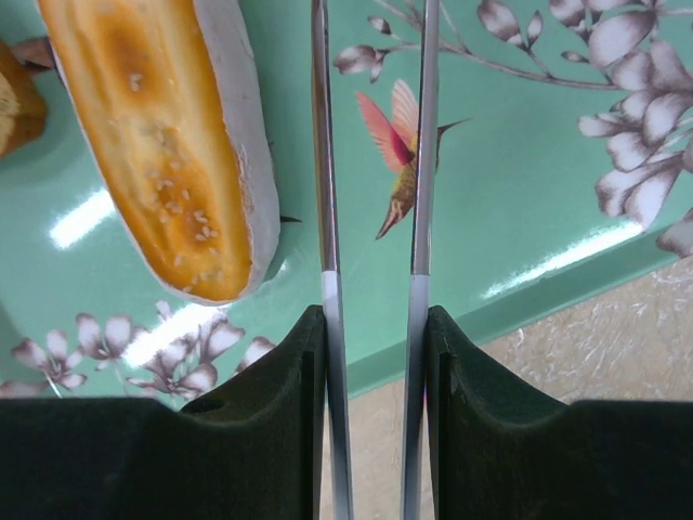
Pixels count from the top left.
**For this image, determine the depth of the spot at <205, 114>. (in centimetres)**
18.3 centimetres or so.

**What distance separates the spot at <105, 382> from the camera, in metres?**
It's roughly 0.259 metres from the lens.

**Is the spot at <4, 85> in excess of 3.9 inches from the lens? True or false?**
True.

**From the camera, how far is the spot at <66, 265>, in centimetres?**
About 25.0 centimetres.

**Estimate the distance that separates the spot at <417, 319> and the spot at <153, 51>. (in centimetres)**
Around 13.8 centimetres, point to point.

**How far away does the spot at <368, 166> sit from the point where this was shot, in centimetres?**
Its depth is about 22.0 centimetres.

